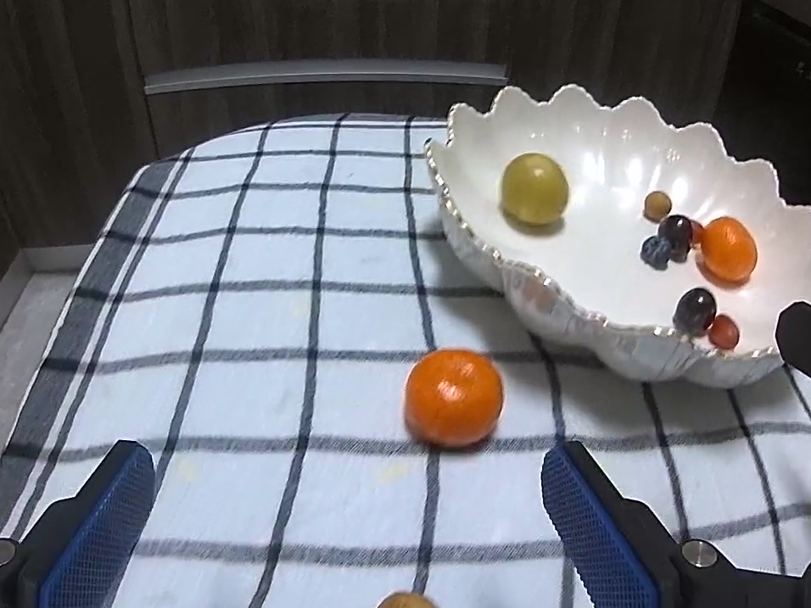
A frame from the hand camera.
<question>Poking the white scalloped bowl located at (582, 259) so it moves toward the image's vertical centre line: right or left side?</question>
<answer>right</answer>
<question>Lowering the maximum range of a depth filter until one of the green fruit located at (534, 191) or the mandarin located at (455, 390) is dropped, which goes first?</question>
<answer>the green fruit</answer>
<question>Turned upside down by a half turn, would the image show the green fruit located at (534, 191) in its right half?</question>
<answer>no</answer>
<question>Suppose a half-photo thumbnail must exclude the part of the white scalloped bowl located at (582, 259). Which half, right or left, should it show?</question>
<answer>left</answer>
